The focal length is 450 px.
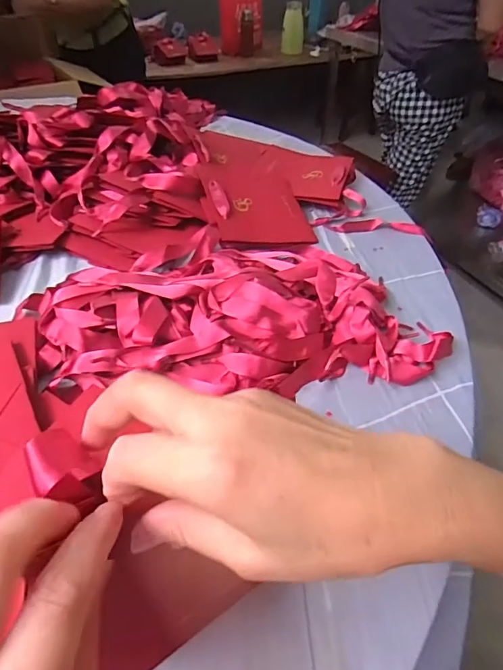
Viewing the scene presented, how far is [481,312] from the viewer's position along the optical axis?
1832 mm

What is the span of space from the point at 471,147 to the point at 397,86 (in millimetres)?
888

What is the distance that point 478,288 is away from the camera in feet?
6.020

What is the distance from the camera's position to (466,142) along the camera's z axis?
6.853 ft

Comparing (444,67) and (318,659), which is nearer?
(318,659)

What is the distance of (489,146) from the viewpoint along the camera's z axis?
2047 mm

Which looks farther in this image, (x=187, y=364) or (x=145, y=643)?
(x=187, y=364)

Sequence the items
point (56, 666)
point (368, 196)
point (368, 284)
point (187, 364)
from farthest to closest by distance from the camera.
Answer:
point (368, 196) > point (368, 284) > point (187, 364) > point (56, 666)

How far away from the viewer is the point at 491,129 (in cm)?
198.7

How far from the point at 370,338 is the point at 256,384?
0.392 ft

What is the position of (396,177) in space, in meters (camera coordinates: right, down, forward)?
(0.513, -0.556, 1.594)

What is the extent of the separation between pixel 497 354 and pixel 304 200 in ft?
4.510

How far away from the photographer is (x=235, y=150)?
725 mm

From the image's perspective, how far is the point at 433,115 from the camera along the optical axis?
1412 mm

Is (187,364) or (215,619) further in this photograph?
(187,364)

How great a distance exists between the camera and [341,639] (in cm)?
26.8

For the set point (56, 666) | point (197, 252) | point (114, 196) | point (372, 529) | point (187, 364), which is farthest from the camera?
point (114, 196)

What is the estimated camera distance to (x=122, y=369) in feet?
1.306

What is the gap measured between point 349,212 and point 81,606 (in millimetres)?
603

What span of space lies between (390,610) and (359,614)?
0.020 metres

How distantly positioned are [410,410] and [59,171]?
1.887ft

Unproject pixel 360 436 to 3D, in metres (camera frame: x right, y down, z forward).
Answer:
(0.043, 0.040, 0.177)

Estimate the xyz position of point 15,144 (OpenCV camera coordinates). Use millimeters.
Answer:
(-330, -266, 630)
